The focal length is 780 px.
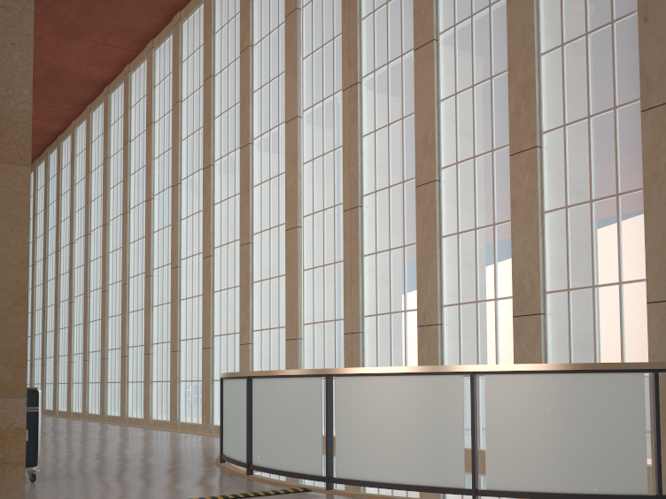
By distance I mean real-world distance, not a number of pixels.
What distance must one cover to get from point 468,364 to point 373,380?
759 centimetres

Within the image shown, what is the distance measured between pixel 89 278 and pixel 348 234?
2599 cm

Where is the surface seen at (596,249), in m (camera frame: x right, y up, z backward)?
(5.10, 0.02, -15.02)

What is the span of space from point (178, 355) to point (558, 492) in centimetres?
2501

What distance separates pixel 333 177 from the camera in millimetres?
23453

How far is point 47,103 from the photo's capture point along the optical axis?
45779 mm

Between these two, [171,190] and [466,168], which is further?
[171,190]

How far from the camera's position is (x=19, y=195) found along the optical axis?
7209 millimetres

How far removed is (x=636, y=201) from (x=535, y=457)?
6.93 meters

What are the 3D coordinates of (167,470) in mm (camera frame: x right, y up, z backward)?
(-3014, -4019, -14109)

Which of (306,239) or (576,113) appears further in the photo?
(306,239)

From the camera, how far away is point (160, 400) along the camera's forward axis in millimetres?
33949

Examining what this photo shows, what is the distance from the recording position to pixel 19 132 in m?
7.30

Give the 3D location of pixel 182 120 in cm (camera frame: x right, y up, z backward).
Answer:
(-626, 533, -3399)

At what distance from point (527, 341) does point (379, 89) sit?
8.90 meters

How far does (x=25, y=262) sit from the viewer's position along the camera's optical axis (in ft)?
23.4

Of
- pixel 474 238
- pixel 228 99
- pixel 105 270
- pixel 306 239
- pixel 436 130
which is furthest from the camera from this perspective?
pixel 105 270

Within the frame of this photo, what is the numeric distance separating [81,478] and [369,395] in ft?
18.5

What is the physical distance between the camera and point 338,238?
22903 mm

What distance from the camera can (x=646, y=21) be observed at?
14.5 meters

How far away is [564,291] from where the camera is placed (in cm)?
1553

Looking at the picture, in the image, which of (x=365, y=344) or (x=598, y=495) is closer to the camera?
(x=598, y=495)

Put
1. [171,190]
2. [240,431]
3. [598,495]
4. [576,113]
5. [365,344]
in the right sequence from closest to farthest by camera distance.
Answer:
1. [598,495]
2. [240,431]
3. [576,113]
4. [365,344]
5. [171,190]
